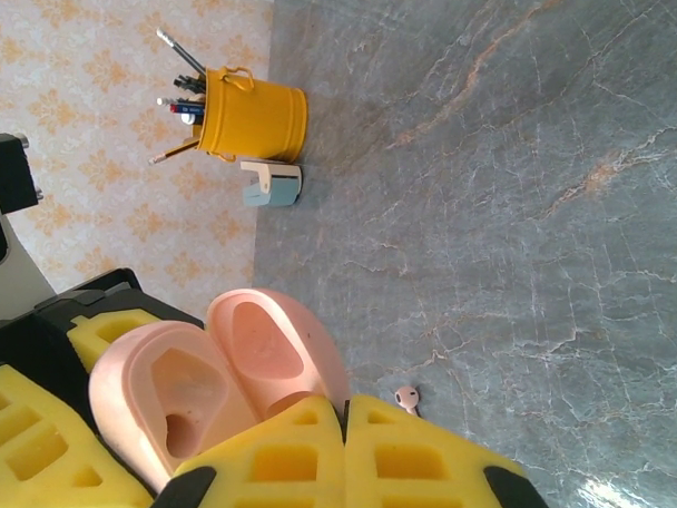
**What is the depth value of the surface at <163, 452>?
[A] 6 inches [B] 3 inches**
[B]

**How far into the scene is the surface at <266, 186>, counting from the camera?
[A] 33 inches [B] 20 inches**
[B]

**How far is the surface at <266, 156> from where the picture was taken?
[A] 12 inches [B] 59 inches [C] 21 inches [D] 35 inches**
[C]

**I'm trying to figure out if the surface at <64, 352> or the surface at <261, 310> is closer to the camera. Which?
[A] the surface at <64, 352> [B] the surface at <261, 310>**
[B]

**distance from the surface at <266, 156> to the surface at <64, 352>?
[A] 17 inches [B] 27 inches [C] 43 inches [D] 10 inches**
[A]

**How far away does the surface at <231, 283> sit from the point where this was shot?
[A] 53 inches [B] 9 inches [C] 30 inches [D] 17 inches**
[C]

